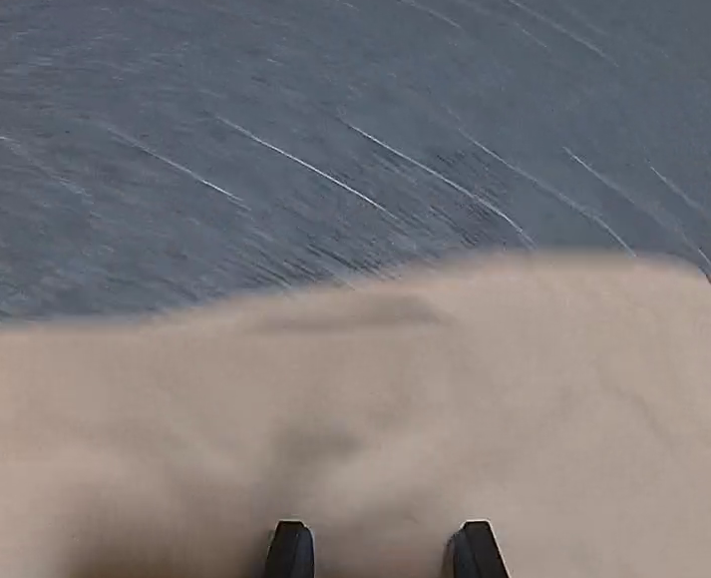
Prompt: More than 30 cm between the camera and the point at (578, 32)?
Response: Yes.

